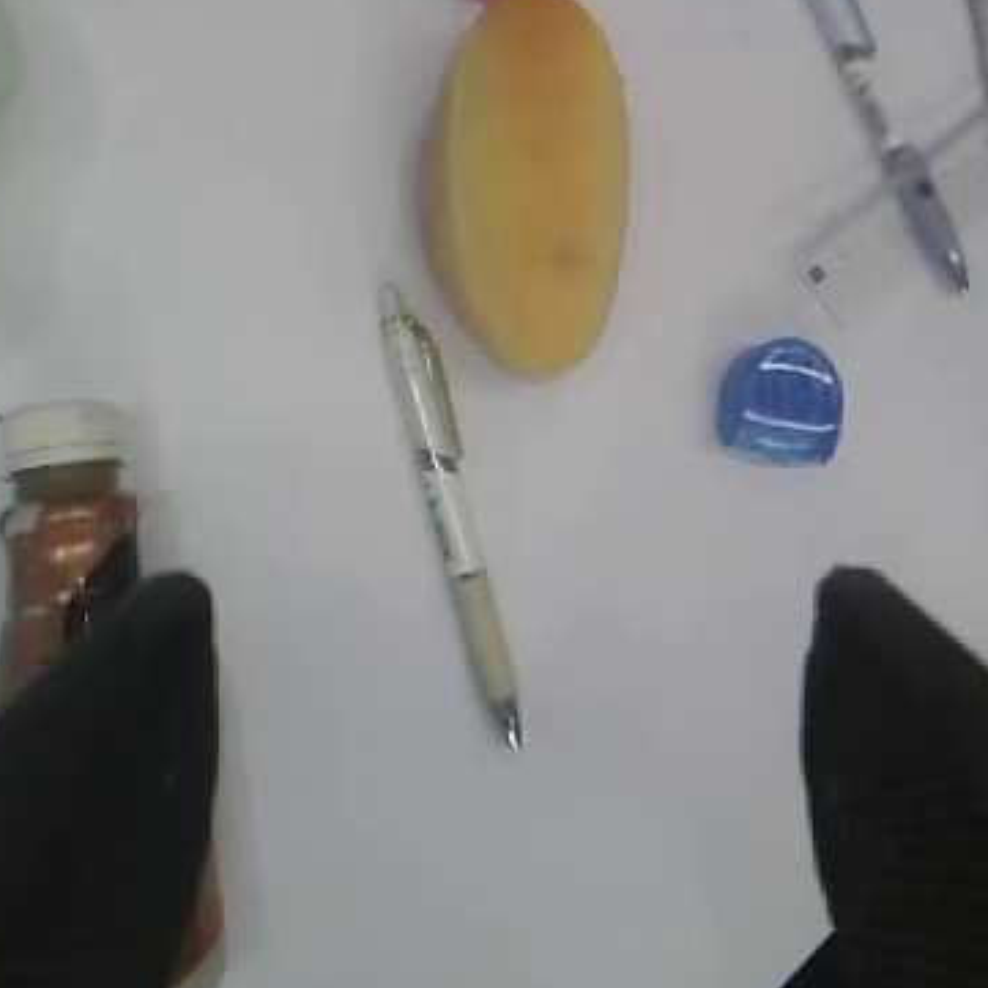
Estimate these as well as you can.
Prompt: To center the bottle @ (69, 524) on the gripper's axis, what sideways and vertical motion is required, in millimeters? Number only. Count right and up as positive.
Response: (-116, -110)

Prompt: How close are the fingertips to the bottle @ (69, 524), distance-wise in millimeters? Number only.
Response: 269

